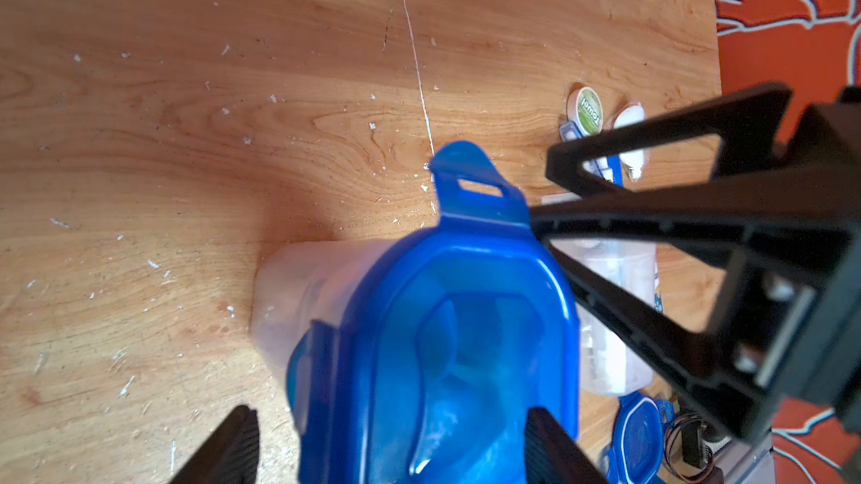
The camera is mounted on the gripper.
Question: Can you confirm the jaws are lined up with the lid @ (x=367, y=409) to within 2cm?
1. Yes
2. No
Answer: 1

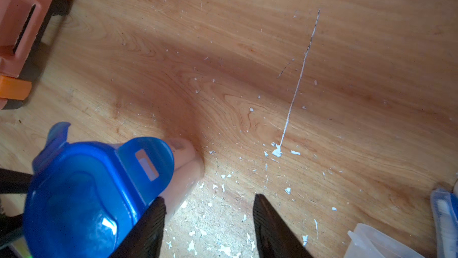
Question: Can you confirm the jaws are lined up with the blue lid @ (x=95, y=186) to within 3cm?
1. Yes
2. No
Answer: 2

